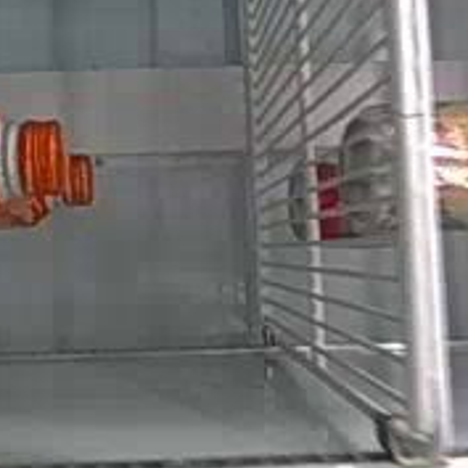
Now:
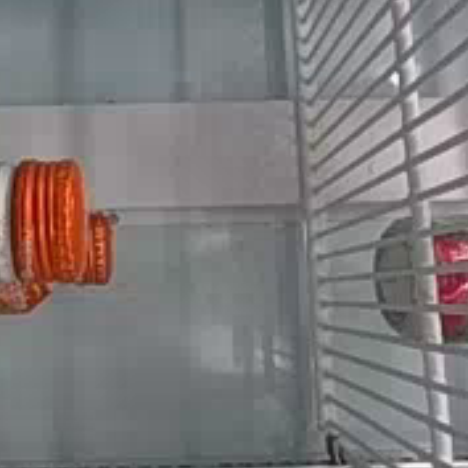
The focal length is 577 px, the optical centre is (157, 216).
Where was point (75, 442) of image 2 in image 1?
[72, 335]
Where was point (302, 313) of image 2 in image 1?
[249, 238]
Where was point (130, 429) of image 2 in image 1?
[114, 325]
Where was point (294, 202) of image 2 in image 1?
[242, 148]
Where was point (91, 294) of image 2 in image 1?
[83, 222]
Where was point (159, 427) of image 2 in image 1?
[137, 323]
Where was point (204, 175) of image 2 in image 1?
[172, 128]
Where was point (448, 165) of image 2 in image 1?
hidden
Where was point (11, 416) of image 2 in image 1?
[23, 316]
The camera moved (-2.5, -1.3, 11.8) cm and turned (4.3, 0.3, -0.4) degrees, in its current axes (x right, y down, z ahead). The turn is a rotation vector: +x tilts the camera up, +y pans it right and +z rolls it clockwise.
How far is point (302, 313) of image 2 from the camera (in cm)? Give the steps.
Match in image 1: (249, 238)
Lens distortion: small
Without the rotation = (249, 238) rotated by (-4.3, -0.3, 0.4) degrees = (246, 282)
Disparity in x = 246 - 302 = -56 px
Pixels from centre = 246 - 157 = 89 px
Depth = (focal length * move right - pixels from centre * move ahead) / disparity = (577 * (-2.5) - 89 * 11.8) / (-56) = (-1442.5 - 1050.2) / (-56) = -2492.7 / (-56) = 44.5 cm
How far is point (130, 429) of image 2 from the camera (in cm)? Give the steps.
Match in image 1: (114, 325)
Lens distortion: small
Without the rotation = (114, 325) rotated by (-4.3, -0.3, 0.4) degrees = (109, 370)
Disparity in y = 370 - 429 = -59 px
Pixels from centre = 370 - 216 = 154 px
Depth = (focal length * move down - pixels from centre * move ahead) / disparity = (577 * (-1.3) - 154 * 11.8) / (-59) = (-750.1 - 1817.2) / (-59) = -2567.3 / (-59) = 43.5 cm
